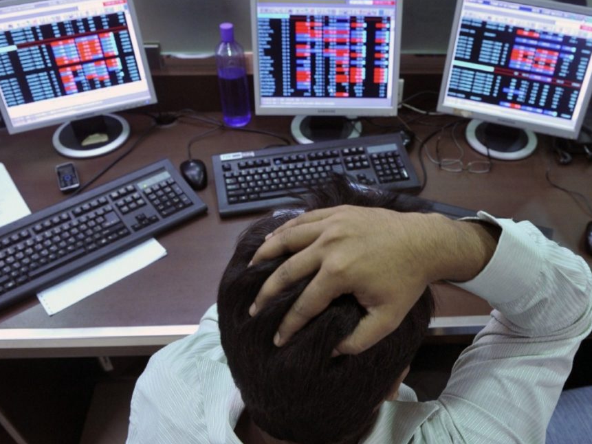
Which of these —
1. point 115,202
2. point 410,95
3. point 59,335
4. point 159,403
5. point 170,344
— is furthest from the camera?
point 410,95

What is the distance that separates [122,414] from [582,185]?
5.16 ft

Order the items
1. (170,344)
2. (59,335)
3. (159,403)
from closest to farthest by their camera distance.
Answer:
(159,403), (170,344), (59,335)

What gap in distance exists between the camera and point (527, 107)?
57.2 inches

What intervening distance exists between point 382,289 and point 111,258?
805 millimetres

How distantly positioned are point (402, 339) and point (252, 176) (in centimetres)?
81

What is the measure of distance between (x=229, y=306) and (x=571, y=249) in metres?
0.92

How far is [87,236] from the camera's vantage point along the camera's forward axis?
124 centimetres

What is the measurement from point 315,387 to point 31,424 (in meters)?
1.24

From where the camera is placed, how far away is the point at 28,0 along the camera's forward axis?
1.34 metres

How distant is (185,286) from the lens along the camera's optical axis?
3.91 ft

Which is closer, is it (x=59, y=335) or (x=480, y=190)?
(x=59, y=335)

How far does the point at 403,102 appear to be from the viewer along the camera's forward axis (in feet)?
5.52

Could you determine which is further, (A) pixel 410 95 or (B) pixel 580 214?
(A) pixel 410 95

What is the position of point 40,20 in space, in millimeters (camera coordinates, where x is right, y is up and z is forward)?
(-632, 500, 1376)

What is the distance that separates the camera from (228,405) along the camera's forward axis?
738 mm

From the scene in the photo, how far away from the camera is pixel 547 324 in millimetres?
823

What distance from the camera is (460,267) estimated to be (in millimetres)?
754

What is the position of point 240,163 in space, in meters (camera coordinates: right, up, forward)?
(-0.14, 0.15, 1.41)

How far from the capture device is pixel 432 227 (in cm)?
73

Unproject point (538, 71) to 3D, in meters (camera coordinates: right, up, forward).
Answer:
(0.62, 0.39, 1.41)

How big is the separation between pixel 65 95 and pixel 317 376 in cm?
120

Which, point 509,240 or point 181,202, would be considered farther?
point 181,202
